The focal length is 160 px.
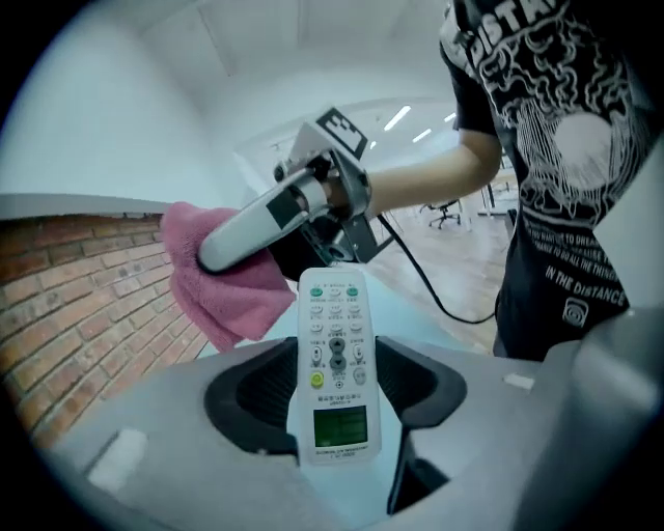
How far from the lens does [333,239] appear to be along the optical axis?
0.470ft

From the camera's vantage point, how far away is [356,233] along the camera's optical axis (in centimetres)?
14.5

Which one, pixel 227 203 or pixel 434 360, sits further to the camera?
pixel 227 203

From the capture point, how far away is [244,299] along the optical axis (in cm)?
9.0

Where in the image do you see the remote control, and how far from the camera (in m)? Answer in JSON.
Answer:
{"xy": [334, 354], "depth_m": 0.096}

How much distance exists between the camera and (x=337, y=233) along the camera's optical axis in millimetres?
143

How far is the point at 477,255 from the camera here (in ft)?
4.962

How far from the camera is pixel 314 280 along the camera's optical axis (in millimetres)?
112

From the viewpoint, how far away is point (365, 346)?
99mm

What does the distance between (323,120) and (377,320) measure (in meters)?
0.366

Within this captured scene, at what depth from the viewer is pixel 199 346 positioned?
510 millimetres

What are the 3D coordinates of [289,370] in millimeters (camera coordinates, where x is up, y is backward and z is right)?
(-72, -88, -29)

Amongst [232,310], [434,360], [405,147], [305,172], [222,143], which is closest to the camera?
[434,360]

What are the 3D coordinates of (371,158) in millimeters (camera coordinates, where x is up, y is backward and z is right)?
(3132, -4210, 1122)

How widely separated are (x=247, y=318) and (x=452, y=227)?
3376 millimetres

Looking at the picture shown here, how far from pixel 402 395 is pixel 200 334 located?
33.83 inches

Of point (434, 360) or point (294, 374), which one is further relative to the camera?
point (294, 374)

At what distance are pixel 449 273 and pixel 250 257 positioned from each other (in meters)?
1.983
